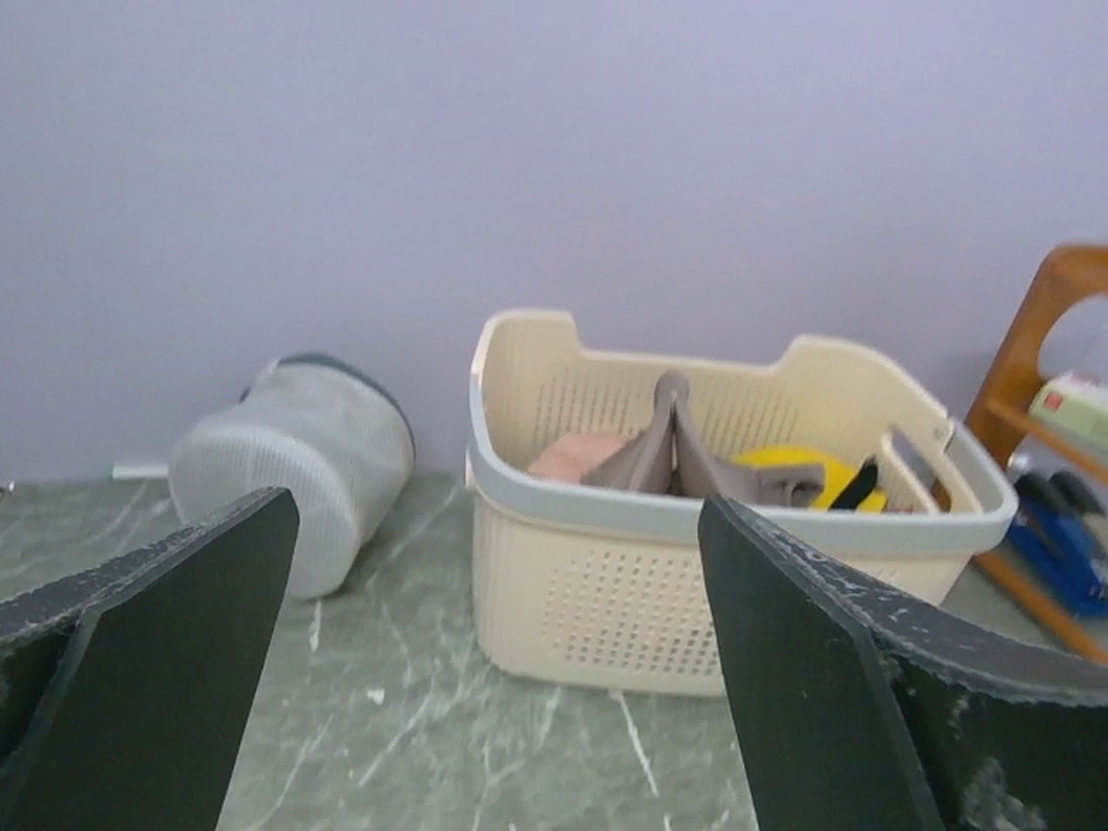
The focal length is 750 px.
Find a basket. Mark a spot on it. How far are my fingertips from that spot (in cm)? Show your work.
Where the fingertips would meet: at (494, 508), depth: about 14.9 cm
Basket: at (591, 613), depth: about 50.9 cm
Forward = object depth - fingertip depth = 50.9 - 14.9 = 36.0 cm
Right of the fingertips: about 5.1 cm
Down from the fingertips: about 11.4 cm
Straight-line distance = sqrt(forward^2 + right^2 + down^2) = sqrt(36.0^2 + 5.1^2 + 11.4^2) = 38.1 cm
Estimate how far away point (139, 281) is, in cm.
63.3
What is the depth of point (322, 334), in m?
0.688
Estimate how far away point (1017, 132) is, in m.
0.709
